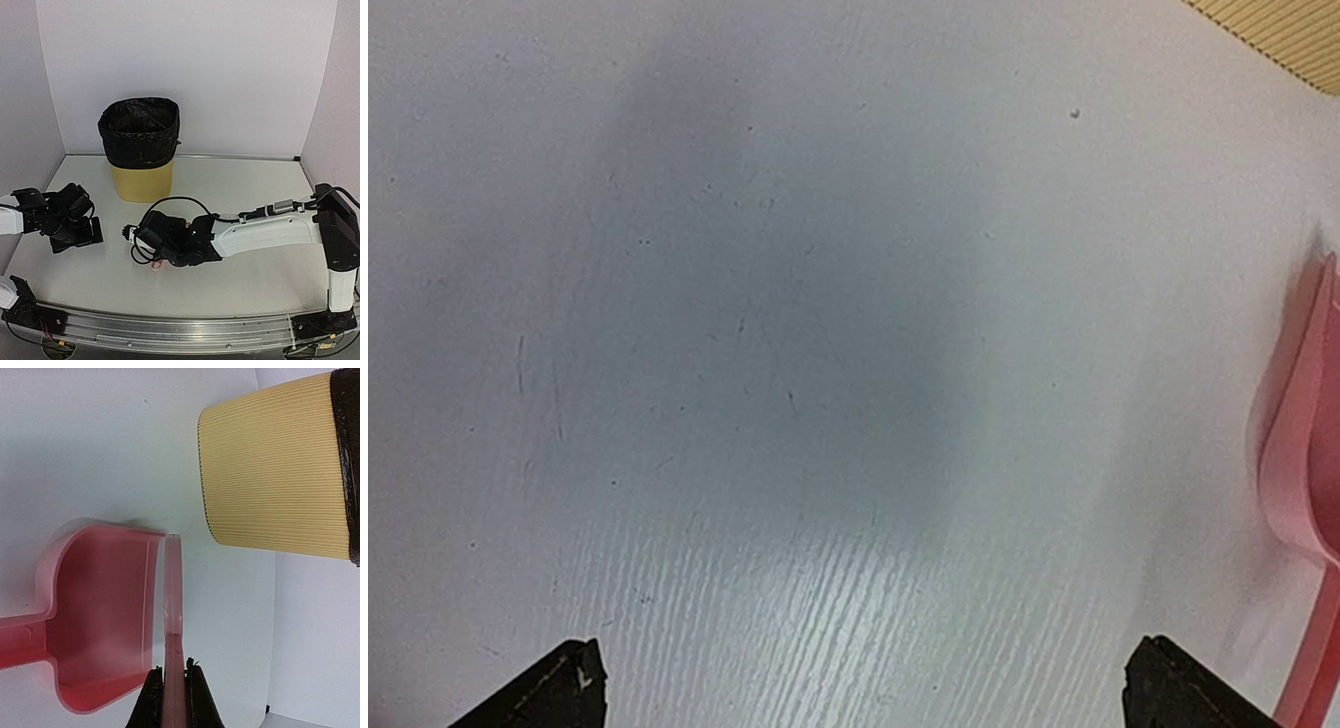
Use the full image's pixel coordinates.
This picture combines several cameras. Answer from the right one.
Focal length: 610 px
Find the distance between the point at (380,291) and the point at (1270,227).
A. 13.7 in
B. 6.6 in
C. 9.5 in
A
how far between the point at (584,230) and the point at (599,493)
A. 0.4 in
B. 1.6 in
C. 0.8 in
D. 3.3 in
D
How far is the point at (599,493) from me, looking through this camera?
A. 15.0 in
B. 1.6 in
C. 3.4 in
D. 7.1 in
D
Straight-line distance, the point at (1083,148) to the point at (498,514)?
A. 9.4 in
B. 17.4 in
A
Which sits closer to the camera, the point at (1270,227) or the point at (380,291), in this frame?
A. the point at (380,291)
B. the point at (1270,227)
A
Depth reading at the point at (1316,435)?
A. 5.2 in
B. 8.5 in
B
